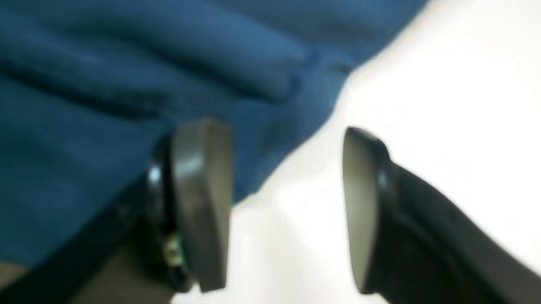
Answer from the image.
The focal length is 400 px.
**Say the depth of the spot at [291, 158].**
That's 15.6 cm.

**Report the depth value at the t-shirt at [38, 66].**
I'd estimate 14.0 cm.

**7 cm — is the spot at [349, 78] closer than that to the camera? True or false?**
False

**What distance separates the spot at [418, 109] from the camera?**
Looks like 15.5 cm.

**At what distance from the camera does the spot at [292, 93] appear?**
About 14.7 cm from the camera.

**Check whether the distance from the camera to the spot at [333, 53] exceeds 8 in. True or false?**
False

